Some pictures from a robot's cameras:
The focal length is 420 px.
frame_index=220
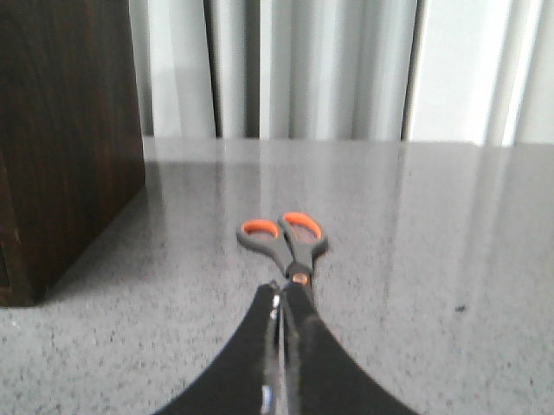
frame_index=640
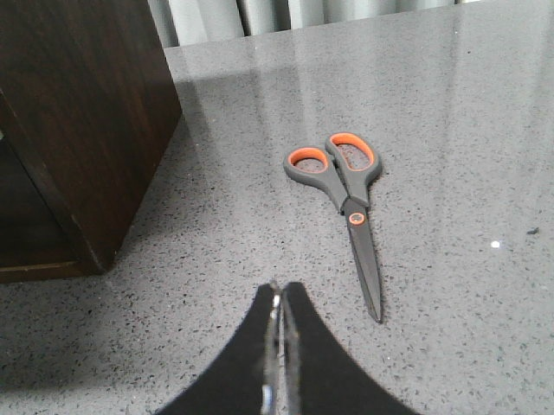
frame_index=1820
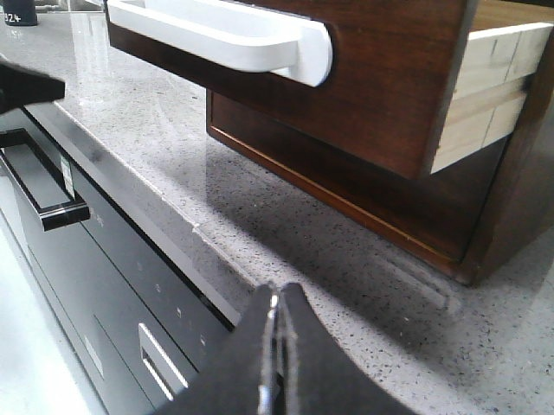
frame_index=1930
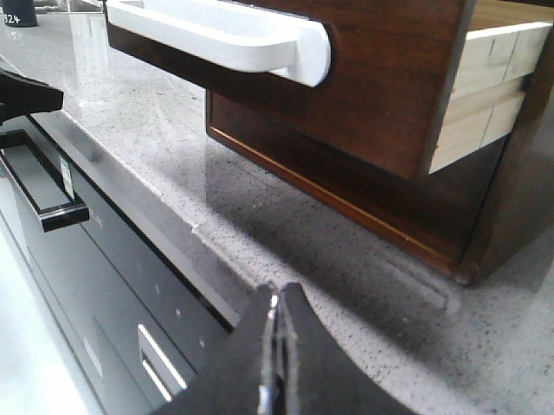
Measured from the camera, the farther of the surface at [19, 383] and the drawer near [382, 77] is the surface at [19, 383].
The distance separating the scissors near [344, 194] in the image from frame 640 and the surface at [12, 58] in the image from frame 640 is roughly 226 millimeters.
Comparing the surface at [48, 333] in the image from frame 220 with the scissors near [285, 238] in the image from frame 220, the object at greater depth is the scissors near [285, 238] in the image from frame 220.
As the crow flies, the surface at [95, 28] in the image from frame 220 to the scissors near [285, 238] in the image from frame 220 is 243 millimeters.
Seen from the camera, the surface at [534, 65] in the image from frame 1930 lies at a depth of 238 millimeters.
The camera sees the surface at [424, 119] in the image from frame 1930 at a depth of 182 millimeters.
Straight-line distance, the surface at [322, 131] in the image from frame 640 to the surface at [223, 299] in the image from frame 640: 218 millimeters.
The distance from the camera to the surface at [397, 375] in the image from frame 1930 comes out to 237 millimeters.
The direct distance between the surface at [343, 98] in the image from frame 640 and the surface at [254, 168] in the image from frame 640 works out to 155 millimeters.
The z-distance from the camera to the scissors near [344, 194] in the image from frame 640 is 324 millimeters.
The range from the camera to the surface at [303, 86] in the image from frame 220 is 757 millimeters.
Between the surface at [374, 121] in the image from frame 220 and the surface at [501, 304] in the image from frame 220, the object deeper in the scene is the surface at [374, 121] in the image from frame 220.
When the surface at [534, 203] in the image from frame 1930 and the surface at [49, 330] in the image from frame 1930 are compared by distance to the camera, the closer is the surface at [534, 203] in the image from frame 1930.
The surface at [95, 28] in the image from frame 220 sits 364 millimeters from the camera.
